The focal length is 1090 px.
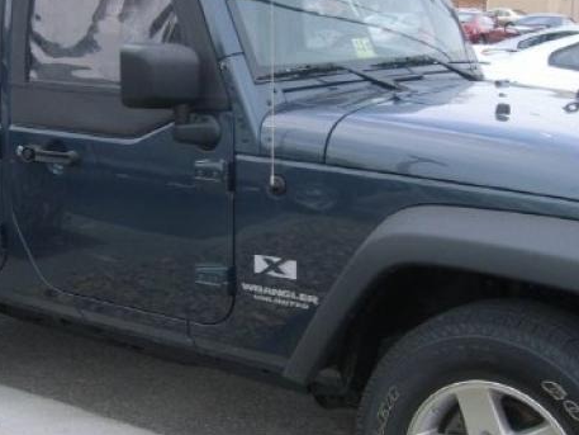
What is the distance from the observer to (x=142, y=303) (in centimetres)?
384

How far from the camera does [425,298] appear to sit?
338cm

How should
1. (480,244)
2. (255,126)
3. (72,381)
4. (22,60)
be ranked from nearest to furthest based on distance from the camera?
(480,244) → (255,126) → (22,60) → (72,381)

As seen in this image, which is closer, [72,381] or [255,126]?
[255,126]

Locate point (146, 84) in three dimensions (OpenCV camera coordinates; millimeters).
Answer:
(-429, -398, 3256)

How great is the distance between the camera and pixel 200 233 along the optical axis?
3596 millimetres

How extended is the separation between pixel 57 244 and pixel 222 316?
0.81m

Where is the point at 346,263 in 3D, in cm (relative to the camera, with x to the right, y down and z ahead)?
(17, 14, 326)

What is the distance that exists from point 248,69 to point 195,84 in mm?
200

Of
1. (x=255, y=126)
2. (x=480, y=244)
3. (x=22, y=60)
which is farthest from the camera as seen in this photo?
(x=22, y=60)

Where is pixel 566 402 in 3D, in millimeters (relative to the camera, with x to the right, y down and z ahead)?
(715, 477, 2798)

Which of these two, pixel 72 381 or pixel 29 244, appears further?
pixel 72 381

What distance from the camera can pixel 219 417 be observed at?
181 inches

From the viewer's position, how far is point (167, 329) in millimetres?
3787

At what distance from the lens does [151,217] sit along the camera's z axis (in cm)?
371

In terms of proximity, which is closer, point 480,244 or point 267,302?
point 480,244

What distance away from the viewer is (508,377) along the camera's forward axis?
9.51 feet

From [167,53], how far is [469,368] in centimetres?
130

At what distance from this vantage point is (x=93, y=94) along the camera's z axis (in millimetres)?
3870

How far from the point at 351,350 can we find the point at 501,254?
737 mm

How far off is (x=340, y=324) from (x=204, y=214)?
0.65 meters

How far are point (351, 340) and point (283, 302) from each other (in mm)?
248

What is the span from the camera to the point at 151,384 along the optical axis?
4995 mm
